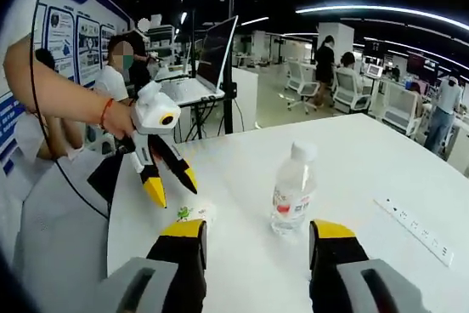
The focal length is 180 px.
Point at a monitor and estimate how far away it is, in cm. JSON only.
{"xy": [211, 54], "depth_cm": 59.3}
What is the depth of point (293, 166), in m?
0.224
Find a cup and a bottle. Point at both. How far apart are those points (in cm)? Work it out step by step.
Cup: pixel (192, 213), depth: about 24.9 cm
Bottle: pixel (292, 190), depth: about 22.5 cm
Offset in the image plane: about 15.3 cm
Depth offset = 24.9 - 22.5 = 2.4 cm
Straight-line distance = sqrt(offset in the image plane^2 + depth offset^2) = sqrt(15.3^2 + 2.4^2) = 15.5 cm
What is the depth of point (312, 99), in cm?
332.1
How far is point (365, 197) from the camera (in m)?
0.357
